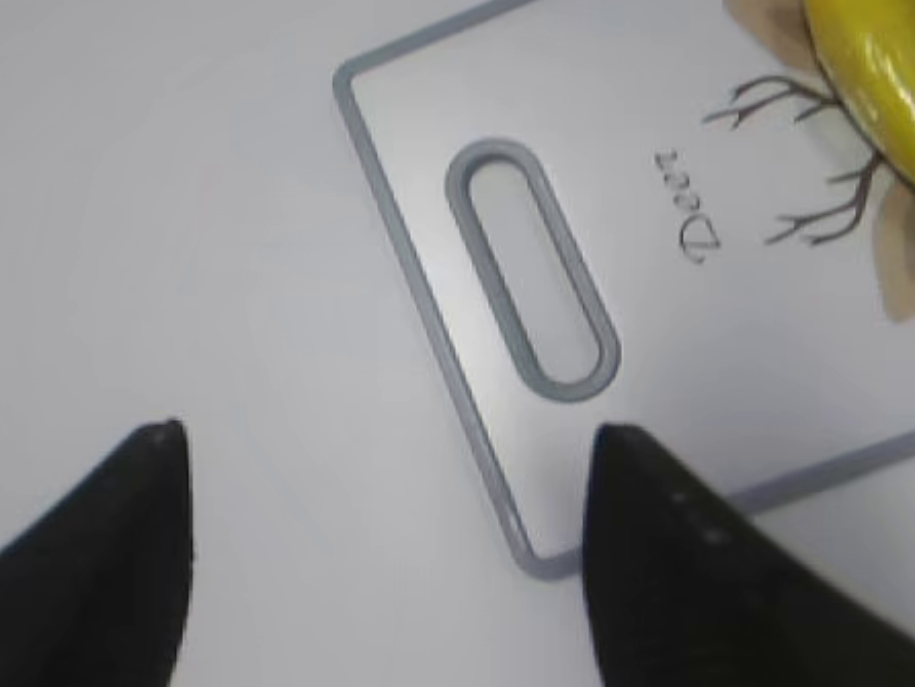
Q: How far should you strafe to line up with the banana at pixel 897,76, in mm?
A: 183 millimeters to the right
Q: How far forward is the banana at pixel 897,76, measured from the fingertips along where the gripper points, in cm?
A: 25.0 centimeters
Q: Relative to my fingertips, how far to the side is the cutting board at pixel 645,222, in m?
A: 0.106 meters to the right
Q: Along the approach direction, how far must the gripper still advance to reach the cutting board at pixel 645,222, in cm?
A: 26.7 centimeters
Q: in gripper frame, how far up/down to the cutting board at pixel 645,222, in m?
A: 0.066 meters down
